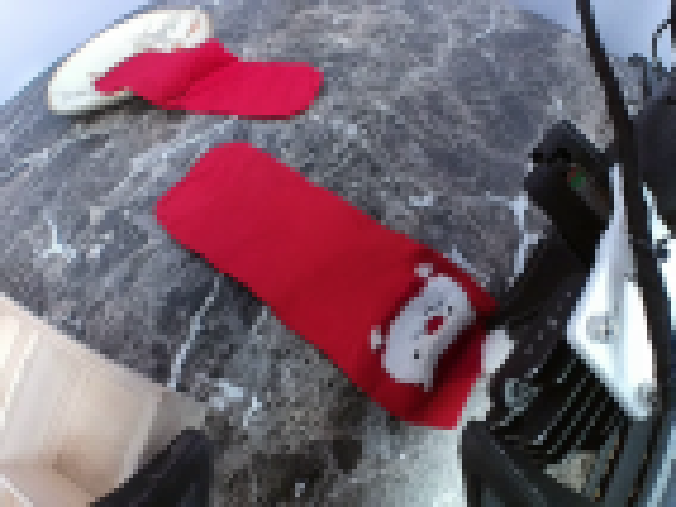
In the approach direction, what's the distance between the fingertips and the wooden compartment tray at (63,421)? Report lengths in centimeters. About 3.8 cm along the axis.
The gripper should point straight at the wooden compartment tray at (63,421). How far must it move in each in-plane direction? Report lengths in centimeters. About 15.1 cm left and 6.3 cm down.
